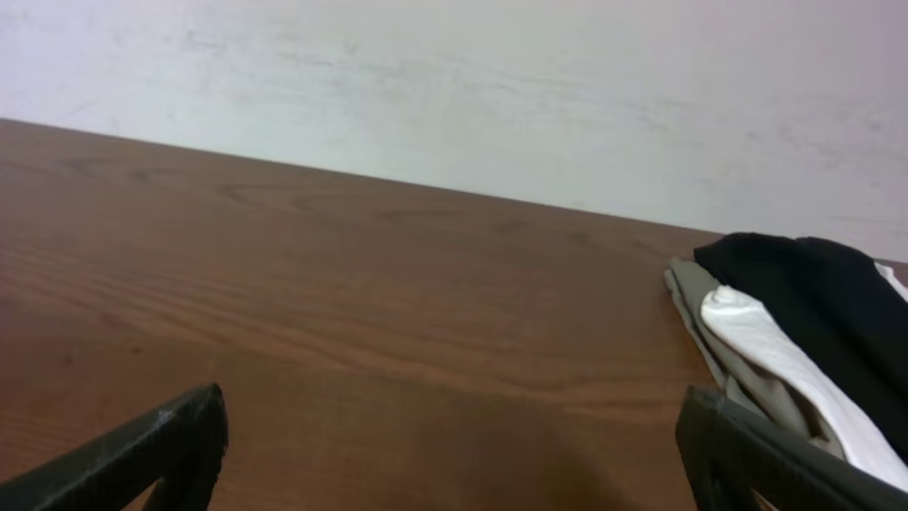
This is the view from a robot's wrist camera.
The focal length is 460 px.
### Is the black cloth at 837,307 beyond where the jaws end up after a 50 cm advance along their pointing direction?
no

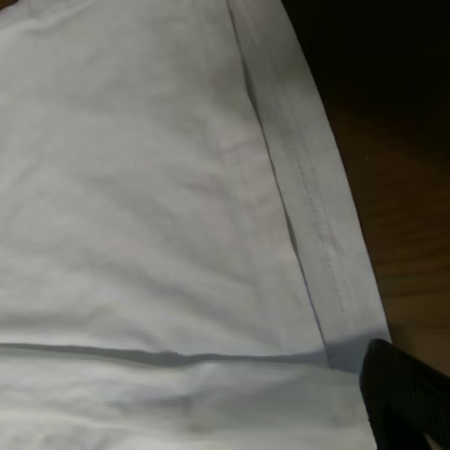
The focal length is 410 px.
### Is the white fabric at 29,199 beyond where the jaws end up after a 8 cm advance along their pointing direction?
yes

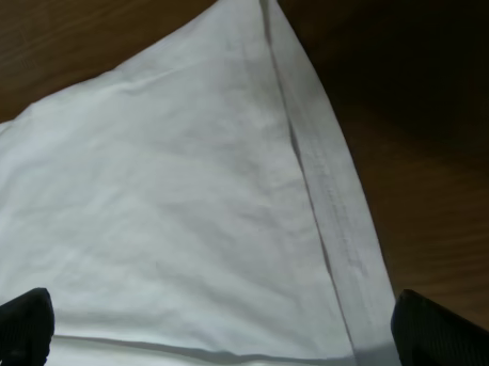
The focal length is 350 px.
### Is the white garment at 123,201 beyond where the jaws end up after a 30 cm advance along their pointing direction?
no

